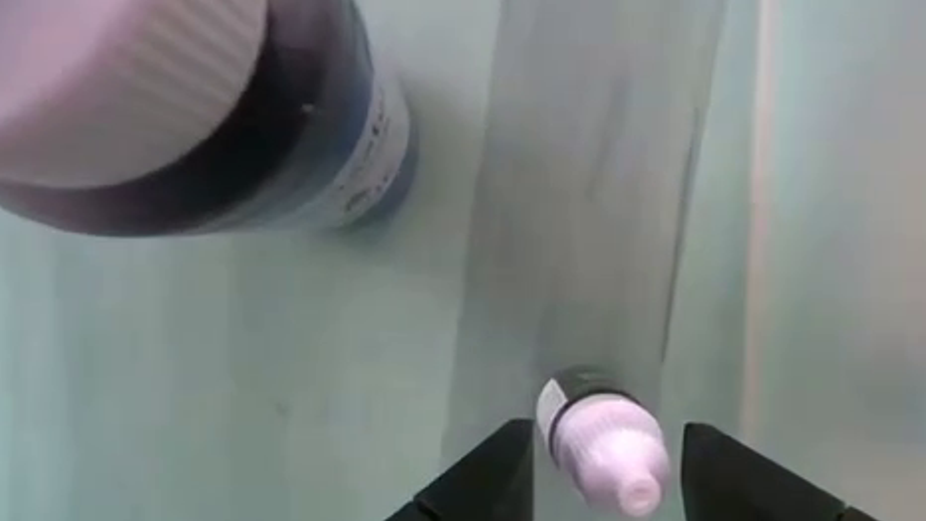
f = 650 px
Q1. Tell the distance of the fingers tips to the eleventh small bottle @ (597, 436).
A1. 0.017 meters.

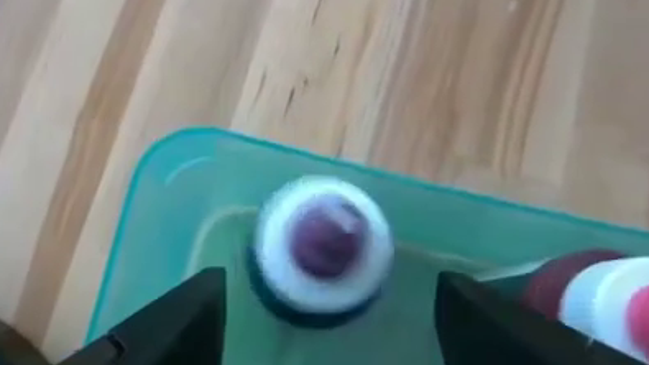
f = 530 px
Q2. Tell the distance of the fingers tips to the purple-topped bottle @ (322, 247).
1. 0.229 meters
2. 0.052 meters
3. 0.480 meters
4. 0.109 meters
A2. 2

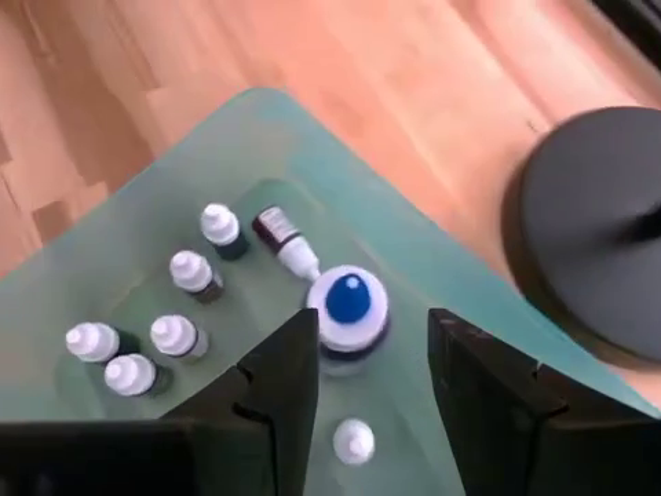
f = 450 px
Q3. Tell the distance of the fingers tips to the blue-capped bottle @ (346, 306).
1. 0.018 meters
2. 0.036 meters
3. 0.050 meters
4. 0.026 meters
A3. 2

